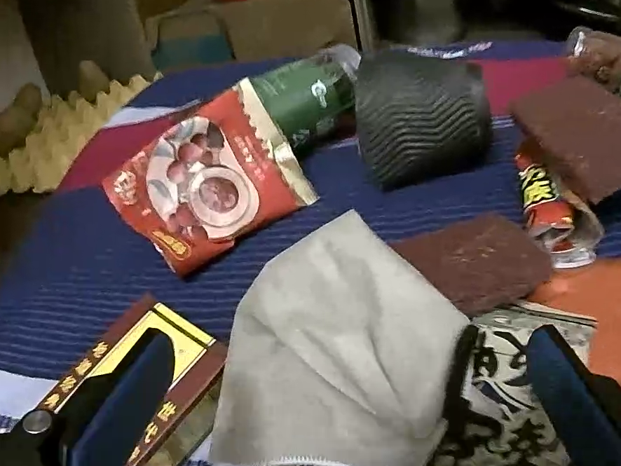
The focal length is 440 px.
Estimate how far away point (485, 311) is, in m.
0.154
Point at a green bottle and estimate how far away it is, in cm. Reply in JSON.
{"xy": [306, 99], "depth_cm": 26.3}
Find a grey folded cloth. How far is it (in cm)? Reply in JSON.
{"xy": [341, 354], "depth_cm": 12.5}
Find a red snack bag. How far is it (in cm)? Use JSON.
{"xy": [201, 193], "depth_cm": 22.2}
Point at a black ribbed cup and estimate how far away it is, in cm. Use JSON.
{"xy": [418, 123], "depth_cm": 23.0}
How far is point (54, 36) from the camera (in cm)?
61.4
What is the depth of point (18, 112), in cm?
53.6
